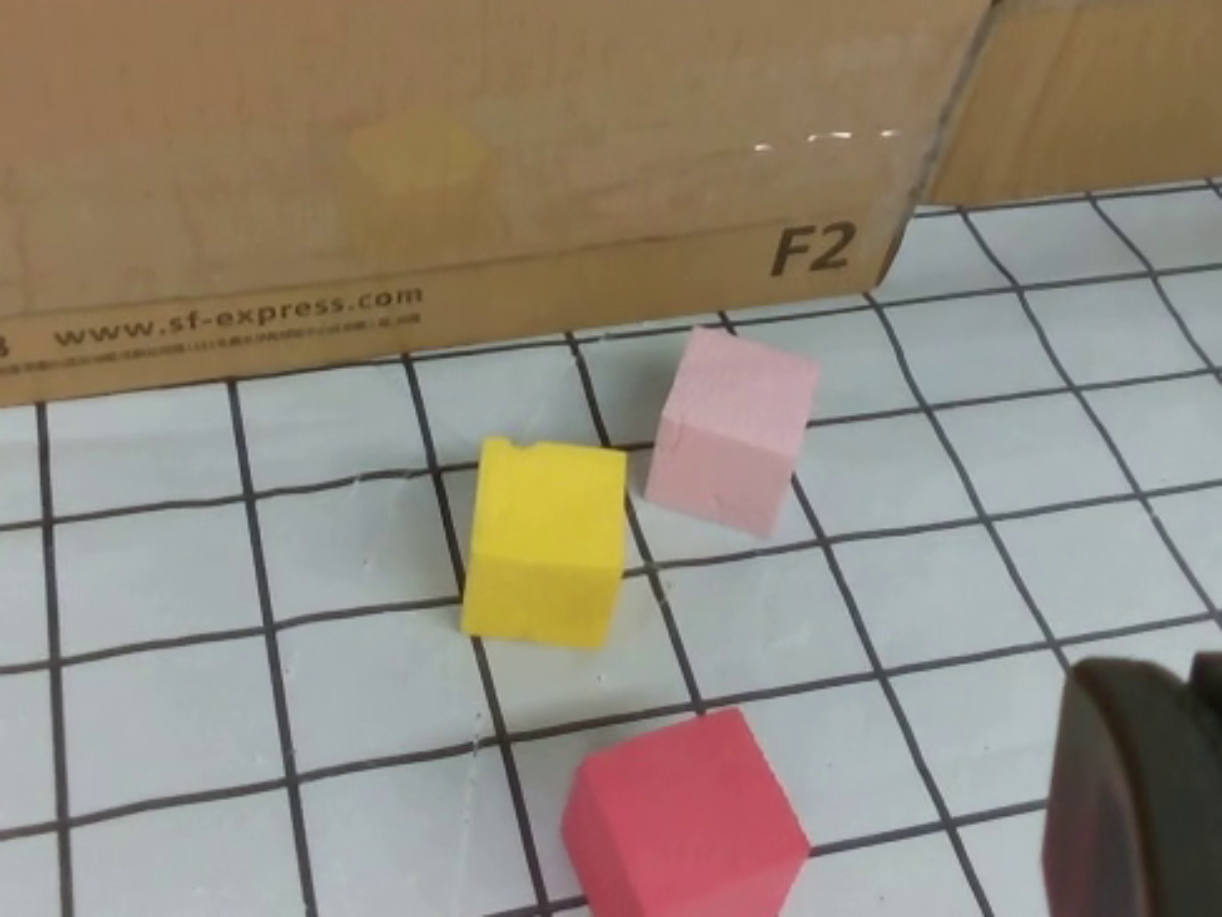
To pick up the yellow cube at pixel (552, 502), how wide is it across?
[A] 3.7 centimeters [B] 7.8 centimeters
A

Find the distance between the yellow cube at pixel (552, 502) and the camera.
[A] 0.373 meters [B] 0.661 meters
A

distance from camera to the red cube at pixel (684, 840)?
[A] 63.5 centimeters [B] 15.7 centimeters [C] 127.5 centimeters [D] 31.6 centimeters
D

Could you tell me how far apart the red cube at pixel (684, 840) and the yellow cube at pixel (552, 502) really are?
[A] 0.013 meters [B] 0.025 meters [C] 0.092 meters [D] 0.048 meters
C

